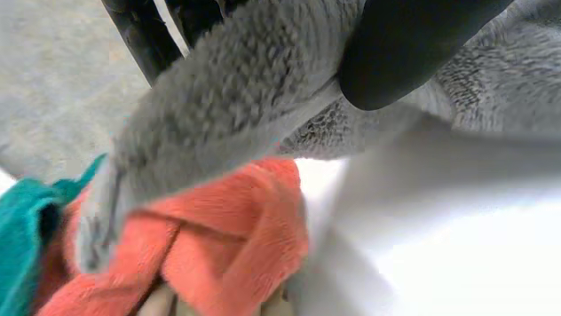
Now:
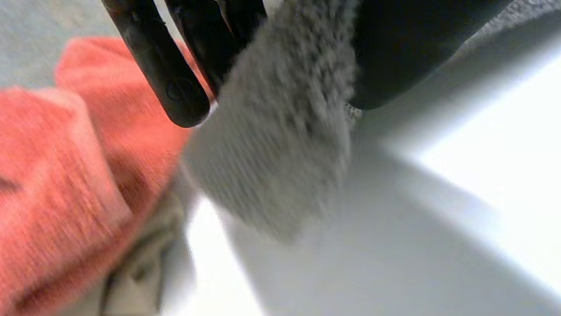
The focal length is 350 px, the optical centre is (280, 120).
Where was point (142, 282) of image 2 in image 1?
[286, 300]
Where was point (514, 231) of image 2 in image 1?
out of view
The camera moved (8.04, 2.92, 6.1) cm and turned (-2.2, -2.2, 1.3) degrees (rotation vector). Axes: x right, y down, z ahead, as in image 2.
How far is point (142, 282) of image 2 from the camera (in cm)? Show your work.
Match in image 1: (286, 300)
Lens distortion: small
Corrected for the turn = (286, 300) rotated by (2.2, 2.2, -1.3) degrees = (303, 283)
Shift in x = 303 - 142 = 161 px
Pixels from centre = 303 - 280 = 23 px
Depth = (focal length * move right - pixels from centre * move ahead) / shift = (350 * 8.04 - 23 * 6.1) / 161 = (2814 - 140.3) / 161 = 2673.7 / 161 = 16.6 cm
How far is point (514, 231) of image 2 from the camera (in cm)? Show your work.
Match in image 1: out of view, so can't triangulate
Estimated depth ≈ 10.7 cm
